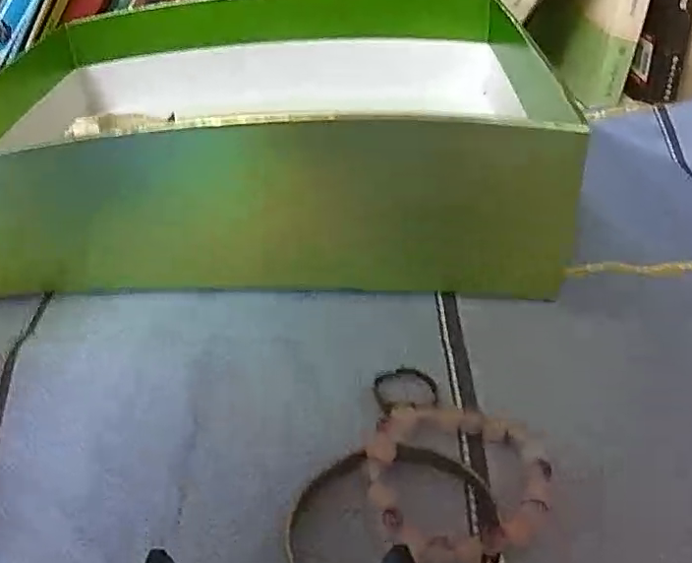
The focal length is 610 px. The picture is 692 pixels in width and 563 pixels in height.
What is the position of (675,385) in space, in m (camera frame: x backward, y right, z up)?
(-0.192, 0.119, -0.031)

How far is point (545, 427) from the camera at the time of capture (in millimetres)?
181

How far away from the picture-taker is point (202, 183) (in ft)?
0.660

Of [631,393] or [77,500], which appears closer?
[77,500]

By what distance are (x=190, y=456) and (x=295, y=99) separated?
26.3cm

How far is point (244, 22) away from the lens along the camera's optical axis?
1.162 ft

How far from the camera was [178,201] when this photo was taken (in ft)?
0.676

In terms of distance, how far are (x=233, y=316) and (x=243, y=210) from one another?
0.138 feet

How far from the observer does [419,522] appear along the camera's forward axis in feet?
0.521

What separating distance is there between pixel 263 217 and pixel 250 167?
0.067 ft

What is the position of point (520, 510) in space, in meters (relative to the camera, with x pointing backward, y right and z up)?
(-0.159, 0.051, -0.063)

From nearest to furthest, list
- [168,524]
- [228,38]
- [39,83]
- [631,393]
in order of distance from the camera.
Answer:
[168,524], [631,393], [39,83], [228,38]

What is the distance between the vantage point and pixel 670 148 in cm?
32.6

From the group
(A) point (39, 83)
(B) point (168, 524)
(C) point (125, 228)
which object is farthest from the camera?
(A) point (39, 83)

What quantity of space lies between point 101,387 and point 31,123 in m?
0.207

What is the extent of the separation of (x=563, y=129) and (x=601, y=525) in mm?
119

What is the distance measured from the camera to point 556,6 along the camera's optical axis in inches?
15.25

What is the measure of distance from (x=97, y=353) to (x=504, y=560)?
0.159m

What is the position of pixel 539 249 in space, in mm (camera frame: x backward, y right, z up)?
(-210, 69, 13)

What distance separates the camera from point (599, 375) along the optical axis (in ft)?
0.644

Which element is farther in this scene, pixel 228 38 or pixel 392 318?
pixel 228 38

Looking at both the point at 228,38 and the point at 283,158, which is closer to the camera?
the point at 283,158

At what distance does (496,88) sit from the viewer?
0.332 m
